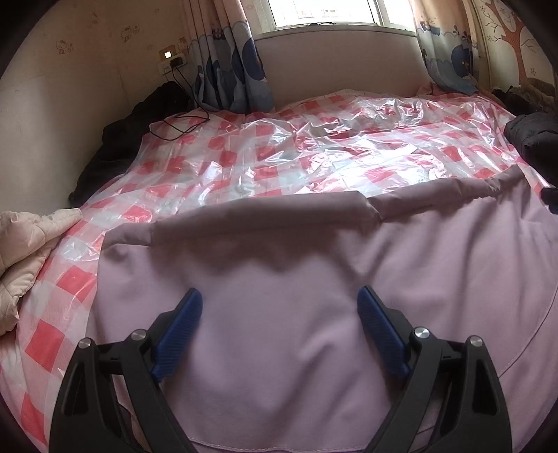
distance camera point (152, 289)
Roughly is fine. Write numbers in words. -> thirteen centimetres
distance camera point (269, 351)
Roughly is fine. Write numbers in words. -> ten centimetres
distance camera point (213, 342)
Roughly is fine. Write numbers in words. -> eleven centimetres
